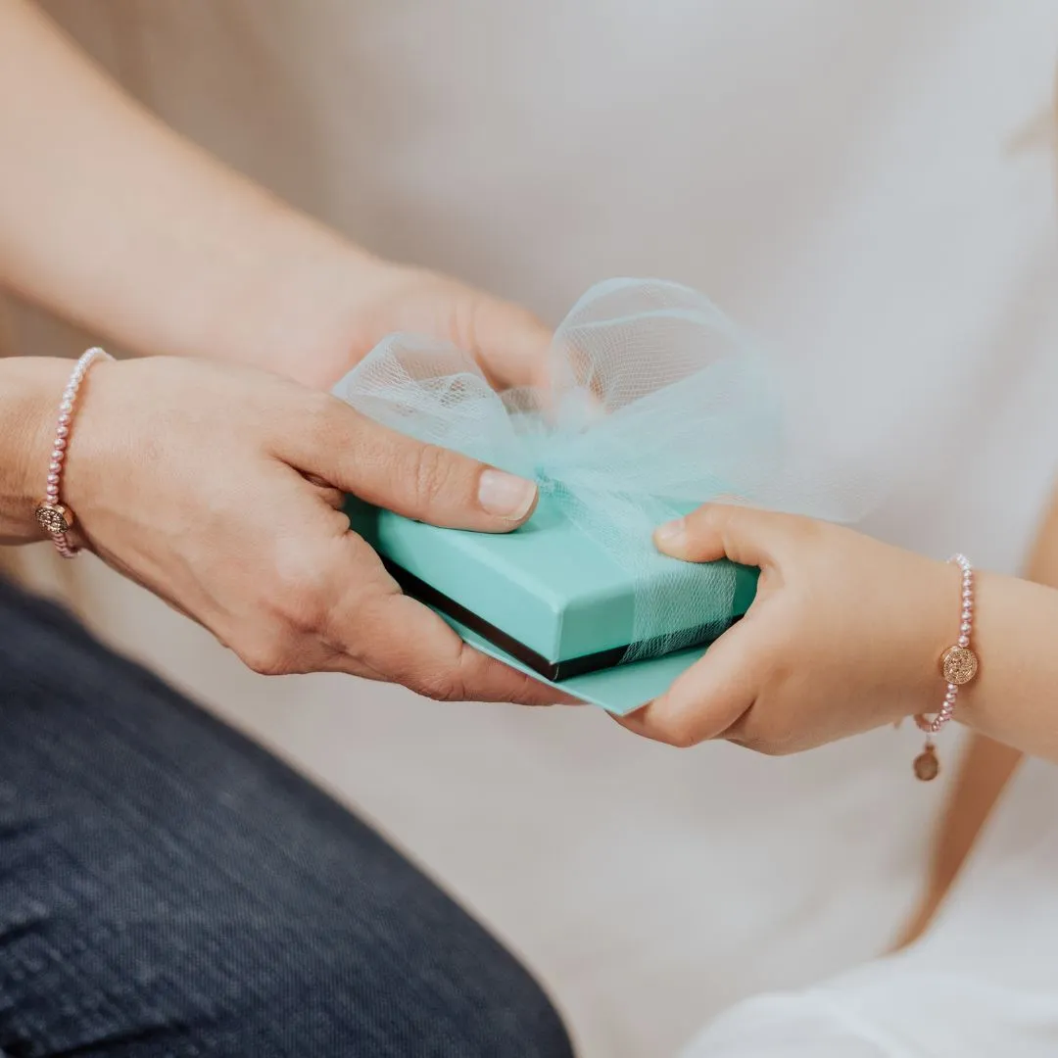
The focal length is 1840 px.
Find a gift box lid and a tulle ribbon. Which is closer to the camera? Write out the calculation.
Gift box lid: pixel (530, 587), depth ≈ 41.7 cm
Tulle ribbon: pixel (625, 436), depth ≈ 46.3 cm
Comparison: 41.7 < 46.3
Closer to the camera: gift box lid
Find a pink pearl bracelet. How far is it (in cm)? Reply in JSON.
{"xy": [952, 675], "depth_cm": 46.1}
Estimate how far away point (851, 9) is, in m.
0.56
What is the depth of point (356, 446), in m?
0.44
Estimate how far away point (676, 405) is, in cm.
45.9
